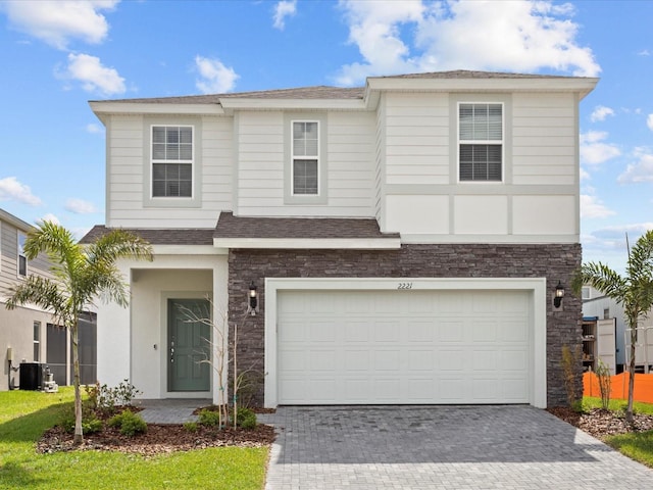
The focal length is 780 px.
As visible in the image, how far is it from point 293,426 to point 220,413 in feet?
4.01

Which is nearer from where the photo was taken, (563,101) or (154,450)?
(154,450)

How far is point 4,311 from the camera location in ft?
69.5

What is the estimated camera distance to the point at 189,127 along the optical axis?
15492 mm

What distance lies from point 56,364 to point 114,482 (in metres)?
18.0

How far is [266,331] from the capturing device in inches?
556

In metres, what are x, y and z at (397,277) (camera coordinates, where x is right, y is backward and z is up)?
(1.28, -14.14, -0.58)

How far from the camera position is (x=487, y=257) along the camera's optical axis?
14148 mm

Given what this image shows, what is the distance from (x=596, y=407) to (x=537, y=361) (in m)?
1.34

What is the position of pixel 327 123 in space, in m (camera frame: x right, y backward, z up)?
(0.01, -15.19, 2.36)

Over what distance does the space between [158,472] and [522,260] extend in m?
7.85

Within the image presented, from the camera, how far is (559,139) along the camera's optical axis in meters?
14.3

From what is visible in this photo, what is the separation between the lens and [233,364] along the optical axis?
46.4 feet

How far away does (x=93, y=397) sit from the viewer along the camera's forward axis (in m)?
13.3

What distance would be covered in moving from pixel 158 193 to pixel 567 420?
8654mm

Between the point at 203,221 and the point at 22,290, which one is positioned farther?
the point at 203,221

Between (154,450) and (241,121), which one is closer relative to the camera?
(154,450)

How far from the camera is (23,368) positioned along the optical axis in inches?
842

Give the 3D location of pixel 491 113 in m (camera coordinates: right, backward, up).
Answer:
(3.01, -14.30, 2.39)

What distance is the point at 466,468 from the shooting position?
31.6 ft

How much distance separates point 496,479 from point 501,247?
5879 millimetres
